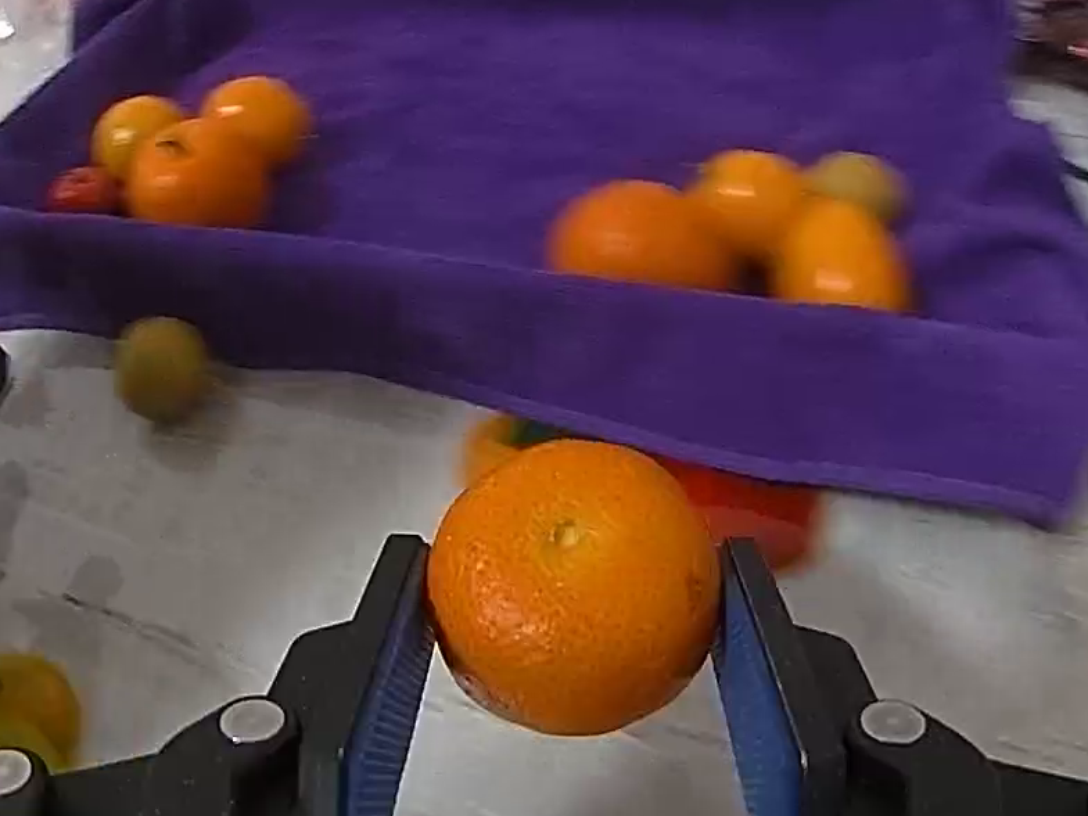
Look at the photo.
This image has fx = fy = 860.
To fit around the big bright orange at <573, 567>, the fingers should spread 1.5 in.
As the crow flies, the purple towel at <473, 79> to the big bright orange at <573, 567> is 9.6 in.
